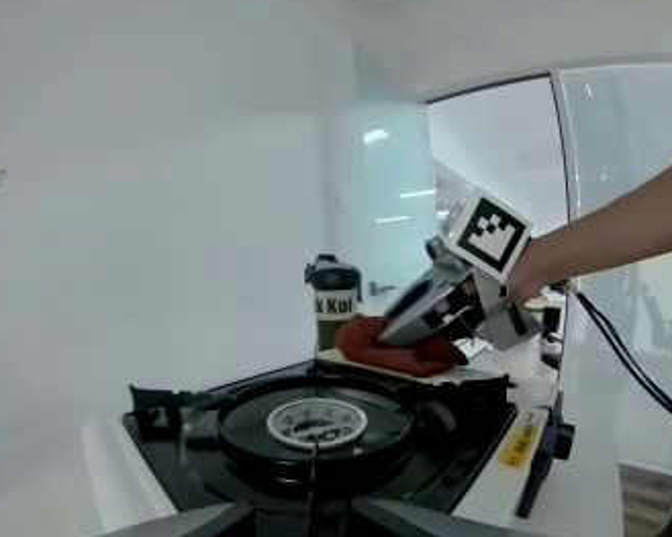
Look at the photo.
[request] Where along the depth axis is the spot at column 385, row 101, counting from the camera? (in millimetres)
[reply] 1801 millimetres
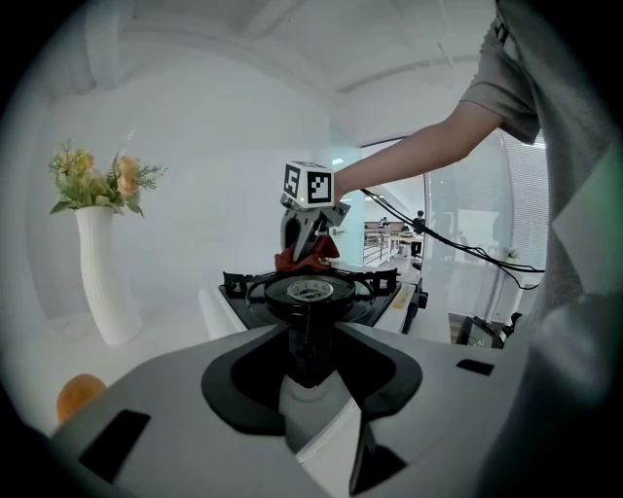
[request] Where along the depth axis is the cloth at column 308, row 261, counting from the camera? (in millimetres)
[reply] 300 millimetres
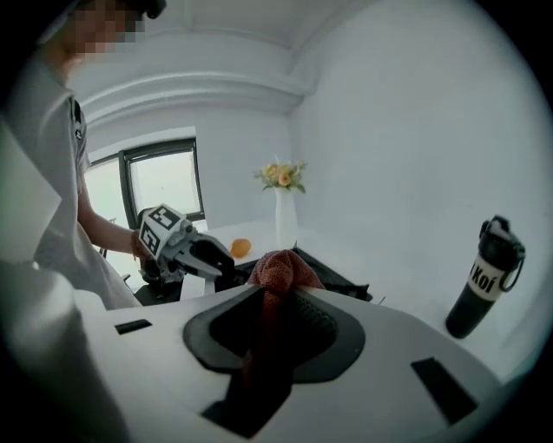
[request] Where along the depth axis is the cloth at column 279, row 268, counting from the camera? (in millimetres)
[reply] 101 millimetres
